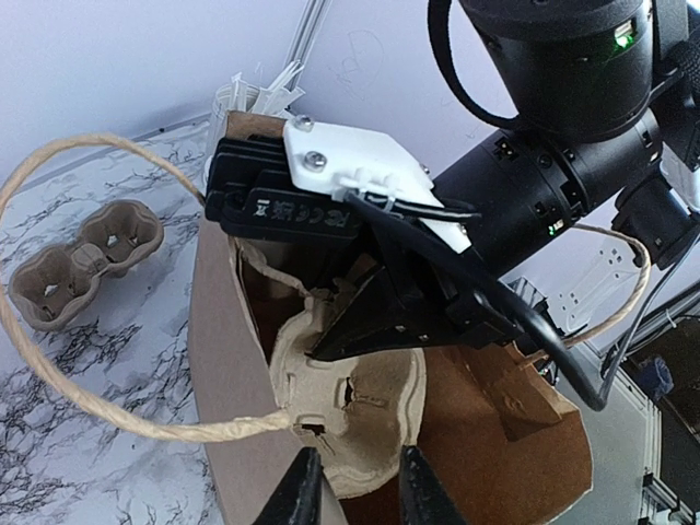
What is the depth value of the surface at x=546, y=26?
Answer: 6.6 cm.
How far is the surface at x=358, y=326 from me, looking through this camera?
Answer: 16.6 cm.
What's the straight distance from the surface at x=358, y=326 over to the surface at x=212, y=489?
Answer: 28.9 cm.
